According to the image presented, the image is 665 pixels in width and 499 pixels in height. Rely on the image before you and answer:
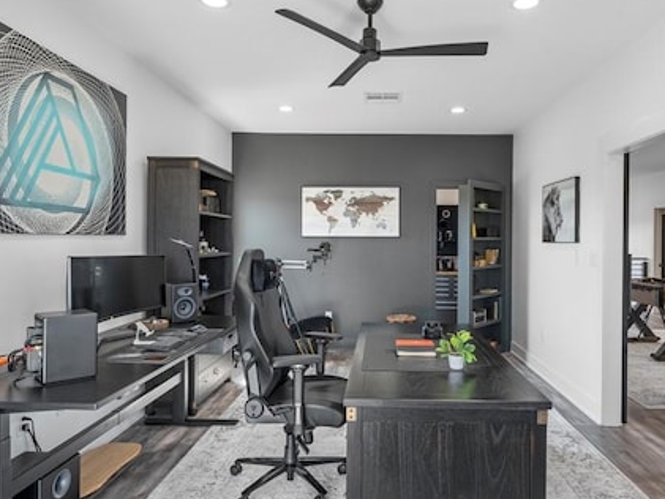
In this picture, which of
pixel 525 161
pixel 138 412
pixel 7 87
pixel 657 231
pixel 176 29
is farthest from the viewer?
pixel 657 231

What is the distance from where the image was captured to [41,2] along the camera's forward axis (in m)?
2.71

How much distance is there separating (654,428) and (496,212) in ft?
9.38

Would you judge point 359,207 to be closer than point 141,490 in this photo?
No

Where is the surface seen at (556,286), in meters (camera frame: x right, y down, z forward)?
(2.05, 0.34, 4.38)

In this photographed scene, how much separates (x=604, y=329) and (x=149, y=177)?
11.6 feet

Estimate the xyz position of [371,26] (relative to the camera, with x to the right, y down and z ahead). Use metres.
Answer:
(0.23, -1.27, 2.78)

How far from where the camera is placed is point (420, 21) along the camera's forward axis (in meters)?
2.86

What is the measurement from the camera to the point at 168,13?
2909 millimetres

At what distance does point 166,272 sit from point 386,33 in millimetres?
2366

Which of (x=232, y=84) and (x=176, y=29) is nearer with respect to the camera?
(x=176, y=29)

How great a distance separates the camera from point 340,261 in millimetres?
5995

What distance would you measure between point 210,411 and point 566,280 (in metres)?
3.11

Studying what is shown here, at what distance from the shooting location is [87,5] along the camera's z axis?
2.84m

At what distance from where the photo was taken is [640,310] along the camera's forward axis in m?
6.32

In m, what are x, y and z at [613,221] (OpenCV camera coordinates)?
(2.02, -0.20, 3.40)

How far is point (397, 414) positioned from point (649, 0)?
2.52 m

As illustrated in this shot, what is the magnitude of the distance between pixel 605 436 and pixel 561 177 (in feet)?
7.16

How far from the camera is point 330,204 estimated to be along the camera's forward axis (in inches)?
235

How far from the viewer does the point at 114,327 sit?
3.44 metres

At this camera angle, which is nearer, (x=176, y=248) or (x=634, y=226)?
(x=176, y=248)

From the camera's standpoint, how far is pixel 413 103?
459 cm

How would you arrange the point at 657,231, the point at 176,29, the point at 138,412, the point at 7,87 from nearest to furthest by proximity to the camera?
the point at 7,87 → the point at 176,29 → the point at 138,412 → the point at 657,231
